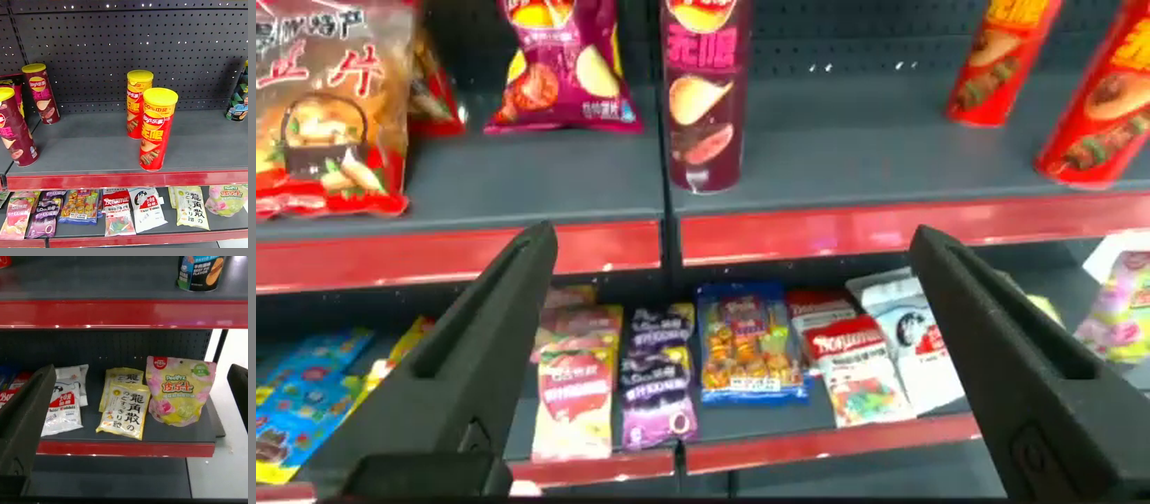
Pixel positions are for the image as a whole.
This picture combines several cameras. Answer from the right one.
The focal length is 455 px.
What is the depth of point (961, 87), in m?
0.508
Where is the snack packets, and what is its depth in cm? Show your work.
Location: (731, 343)
Opposite edges: (700, 345), (796, 341)
Apparent span = sqrt((796 - 700)^2 + (345 - 341)^2) = 96 px
Real span ≈ 16.1 cm
Distance = focal length * real span / apparent span = 455 * 16.1 / 96 = 76.3 cm
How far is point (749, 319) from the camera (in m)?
0.784
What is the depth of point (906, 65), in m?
0.625
